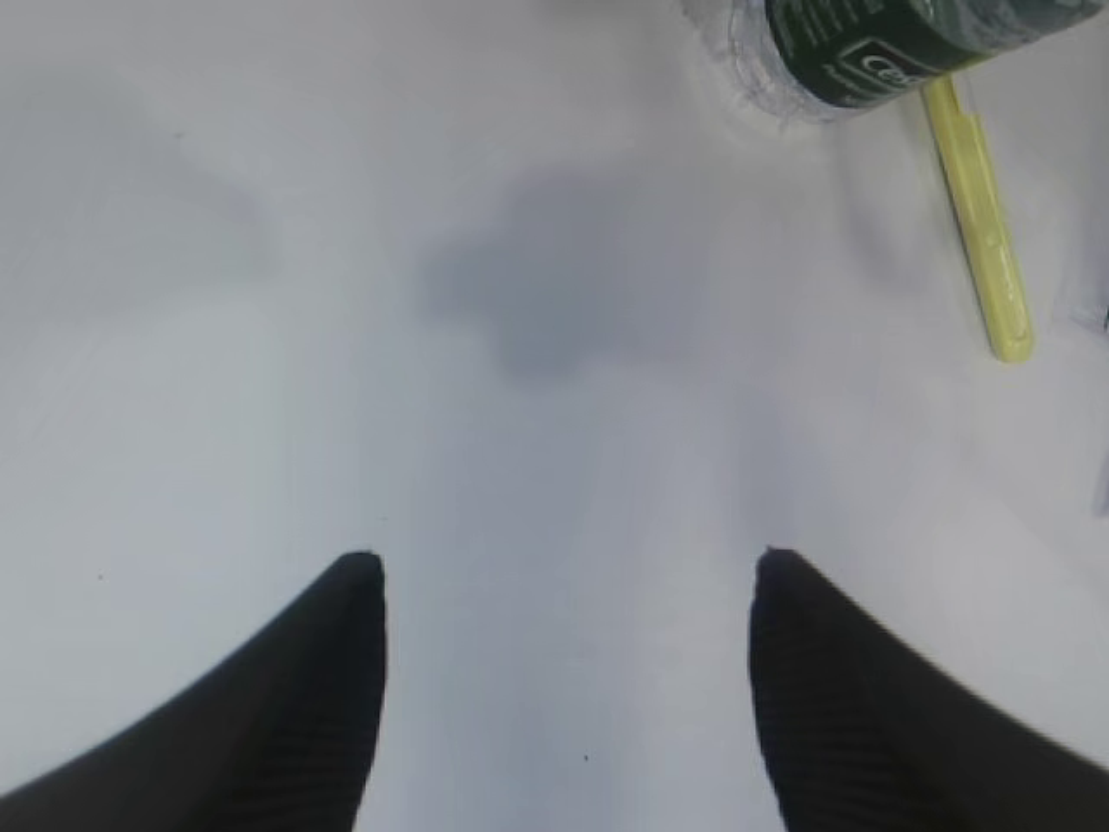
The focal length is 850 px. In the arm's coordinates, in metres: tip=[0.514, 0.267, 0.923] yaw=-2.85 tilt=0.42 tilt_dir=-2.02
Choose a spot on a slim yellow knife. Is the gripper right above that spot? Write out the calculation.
Slim yellow knife: at (960, 137)
Spot straight below the gripper: (427, 465)
Gap right in the image ≈ 0.179 m
Gap up in the image ≈ 0.107 m
Image right, in the arm's axes = (cos(yaw), sin(yaw)) = (cos(-2.85), sin(-2.85)) = (-0.958, -0.287)
Image up, in the arm's axes = (-sin(yaw), cos(yaw)) = (0.287, -0.958)
Move = gap right × image right + gap up × image up = 0.179 × (-0.958, -0.287) + 0.107 × (0.287, -0.958) = (-0.141, -0.154) m
New position = tip + move = (0.514, 0.267) + (-0.141, -0.154) = (0.373, 0.113) m
Distance to move = √((-0.141)² + (-0.154)²) = 0.209 m
Lined up (within 0.02 m)? 0.209 ≥ 0.02, so no
